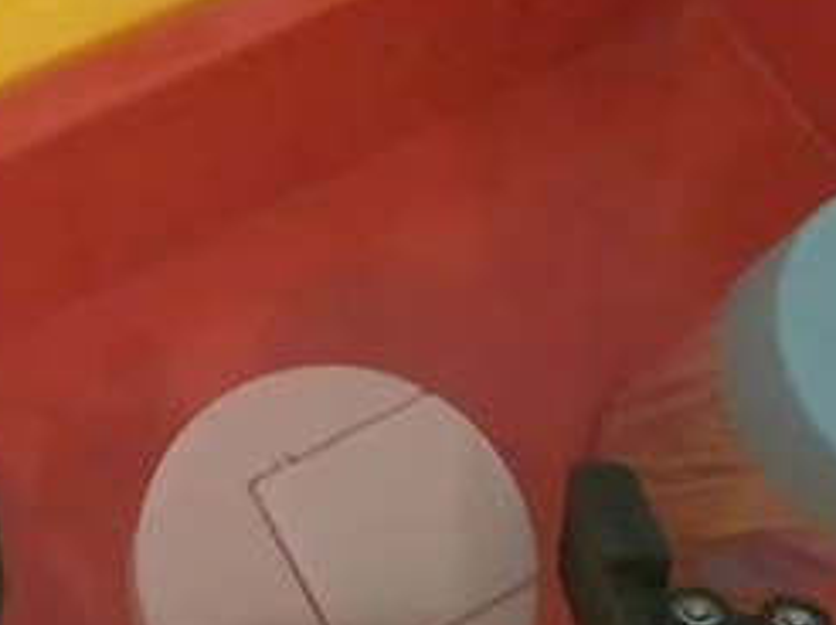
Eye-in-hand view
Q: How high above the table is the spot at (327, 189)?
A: Its height is 0 mm.
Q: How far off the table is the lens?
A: It's 243 mm up.
